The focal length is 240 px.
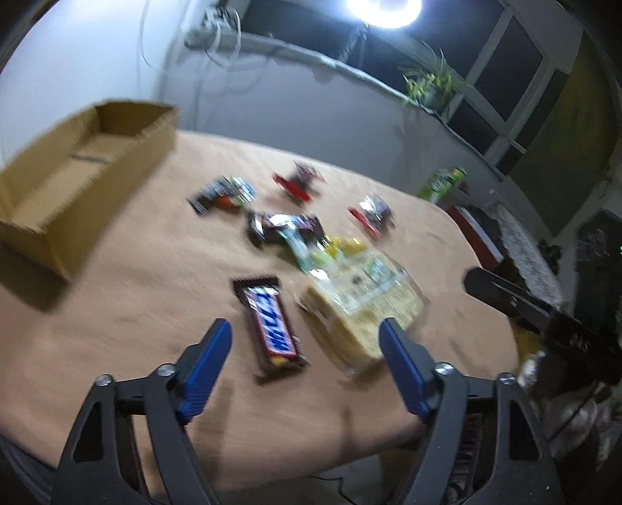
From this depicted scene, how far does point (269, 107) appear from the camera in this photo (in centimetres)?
65.1

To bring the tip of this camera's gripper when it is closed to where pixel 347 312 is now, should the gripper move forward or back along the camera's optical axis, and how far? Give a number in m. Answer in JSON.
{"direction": "forward", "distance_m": 0.042}

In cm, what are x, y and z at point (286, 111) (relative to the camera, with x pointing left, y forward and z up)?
(6.6, 67.1, 47.6)

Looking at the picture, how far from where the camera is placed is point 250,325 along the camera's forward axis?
0.17 metres

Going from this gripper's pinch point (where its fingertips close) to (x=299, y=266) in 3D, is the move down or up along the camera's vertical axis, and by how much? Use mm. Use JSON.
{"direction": "up", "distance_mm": 27}

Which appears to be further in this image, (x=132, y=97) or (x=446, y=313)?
(x=132, y=97)

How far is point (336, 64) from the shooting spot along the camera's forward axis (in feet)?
1.82

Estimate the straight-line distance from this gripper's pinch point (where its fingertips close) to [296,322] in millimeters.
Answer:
61

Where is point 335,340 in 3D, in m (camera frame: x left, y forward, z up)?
(-0.022, 0.177, -0.063)

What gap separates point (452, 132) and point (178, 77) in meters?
1.03

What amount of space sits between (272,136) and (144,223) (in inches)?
26.25

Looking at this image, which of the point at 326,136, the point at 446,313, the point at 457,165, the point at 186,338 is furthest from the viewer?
the point at 457,165

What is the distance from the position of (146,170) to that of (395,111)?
803 millimetres

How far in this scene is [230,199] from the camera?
0.776 ft

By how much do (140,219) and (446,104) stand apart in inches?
38.25

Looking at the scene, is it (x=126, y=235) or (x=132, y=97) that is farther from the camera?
(x=132, y=97)

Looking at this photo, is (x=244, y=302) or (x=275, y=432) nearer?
(x=275, y=432)

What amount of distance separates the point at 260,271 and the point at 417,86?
0.78m

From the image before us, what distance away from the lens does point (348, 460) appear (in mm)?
126

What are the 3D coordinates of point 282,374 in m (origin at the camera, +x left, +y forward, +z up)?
(0.018, 0.155, -0.082)

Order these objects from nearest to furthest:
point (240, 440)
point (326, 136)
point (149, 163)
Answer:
point (240, 440) < point (149, 163) < point (326, 136)

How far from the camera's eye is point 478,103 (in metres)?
1.21

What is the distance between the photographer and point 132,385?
61 millimetres

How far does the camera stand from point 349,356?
0.555 ft

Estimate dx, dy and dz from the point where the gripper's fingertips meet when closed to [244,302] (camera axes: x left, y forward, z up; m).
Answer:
(0.046, 0.040, 0.002)

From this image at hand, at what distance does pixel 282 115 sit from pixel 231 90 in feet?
0.63

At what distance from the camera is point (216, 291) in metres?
0.18
